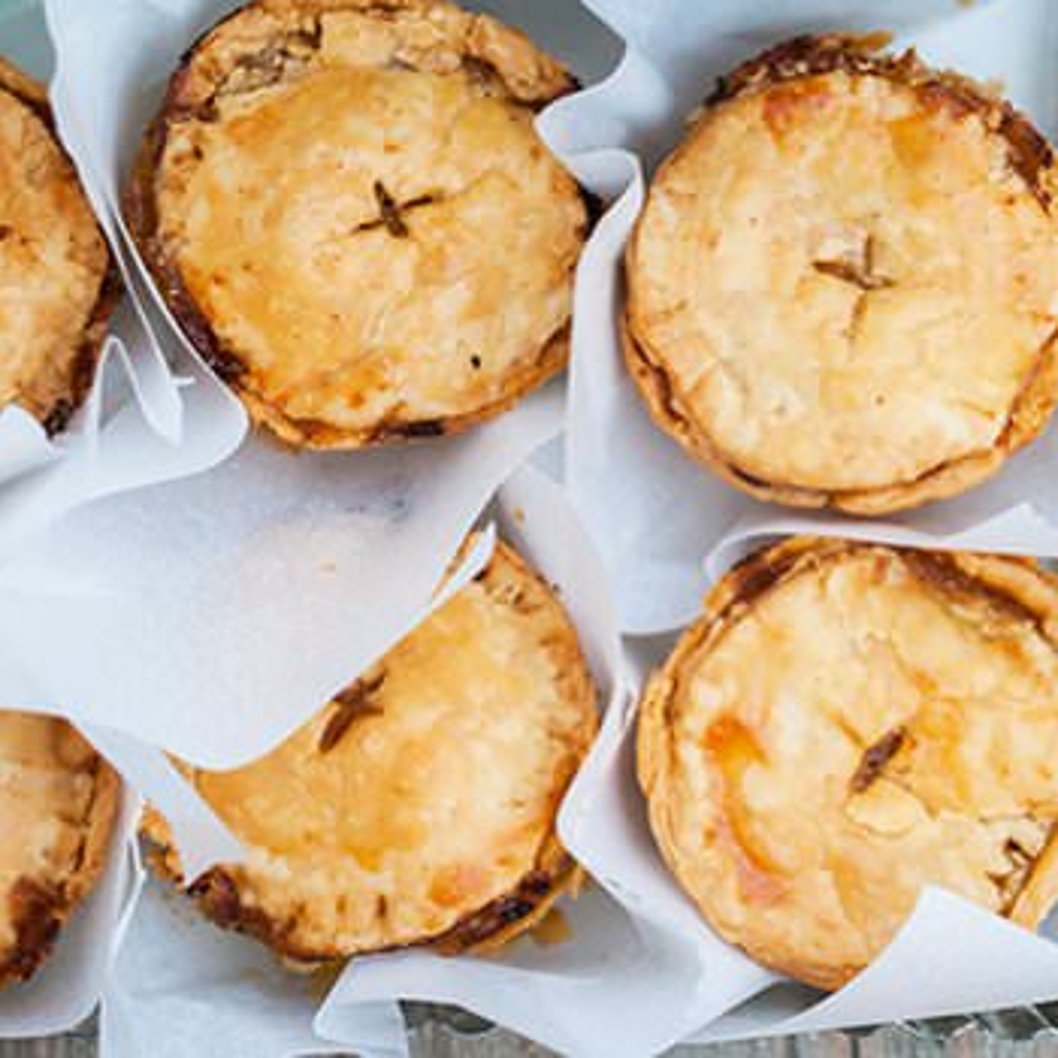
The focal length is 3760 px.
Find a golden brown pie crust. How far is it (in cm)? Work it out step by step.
Location: (853, 279)
Edges: (751, 491), (956, 80)
Apparent size = sqrt((956 - 751)^2 + (491 - 80)^2) = 459 px
True size ≈ 7.4 cm
Depth = focal length * true size / apparent size = 3760 * 7.4 / 459 = 60.6 cm
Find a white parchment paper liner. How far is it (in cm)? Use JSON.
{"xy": [270, 515], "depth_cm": 63.6}
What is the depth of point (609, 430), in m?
0.623
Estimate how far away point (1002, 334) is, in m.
0.604
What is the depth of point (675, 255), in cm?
60.8
